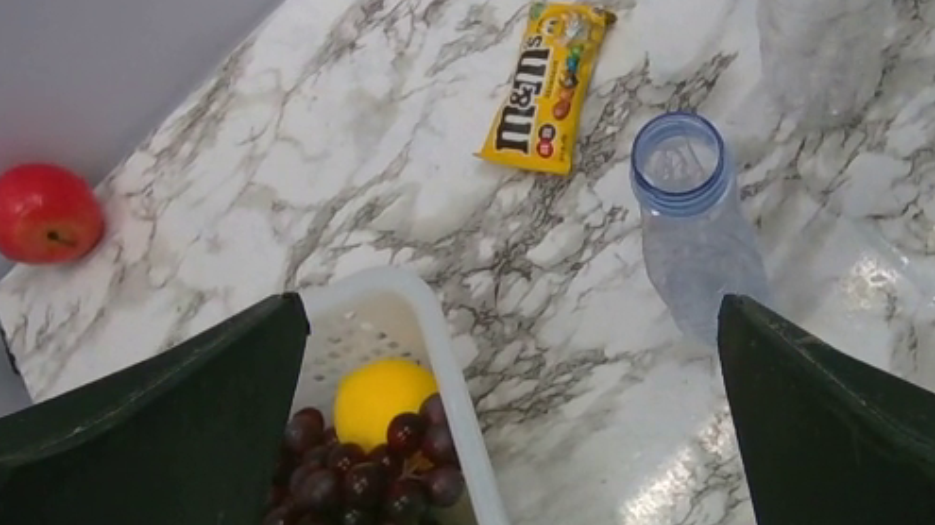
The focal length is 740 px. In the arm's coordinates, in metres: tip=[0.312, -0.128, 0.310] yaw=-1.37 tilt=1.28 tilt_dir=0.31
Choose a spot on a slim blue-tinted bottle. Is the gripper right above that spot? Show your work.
Slim blue-tinted bottle: pixel (686, 210)
Going straight down, the gripper lands at: (702, 443)
Gap right in the picture ~ 0.027 m, after correcting for the viewing angle (in raw pixels, the point is left of the landing spot)
Gap up in the picture ~ 0.053 m
Picture right, in the arm's axes = (cos(yaw), sin(yaw)) = (cos(-1.37), sin(-1.37)) = (0.199, -0.980)
Picture up, in the arm's axes = (-sin(yaw), cos(yaw)) = (0.980, 0.199)
Move = gap right * picture right + gap up * picture up = 0.027 * (0.199, -0.980) + 0.053 * (0.980, 0.199) = (0.057, -0.016) m
Goal = tip + move = (0.312, -0.128) + (0.057, -0.016) = (0.369, -0.144) m
Length of the move = sqrt(0.057**2 + (-0.016)**2) = 0.059 m
Lined up (within 0.02 m)? 0.059 >= 0.02, so no
